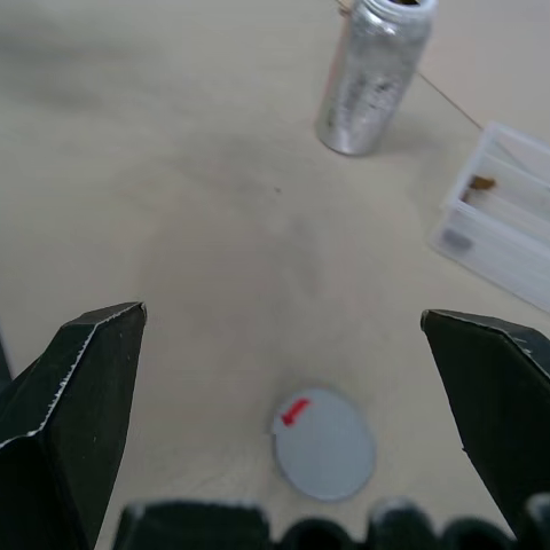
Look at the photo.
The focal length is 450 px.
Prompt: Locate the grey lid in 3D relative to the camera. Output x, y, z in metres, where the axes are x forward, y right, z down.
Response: (0.232, 0.038, 0.085)

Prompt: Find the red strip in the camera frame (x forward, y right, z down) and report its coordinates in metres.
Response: (0.241, 0.027, 0.070)

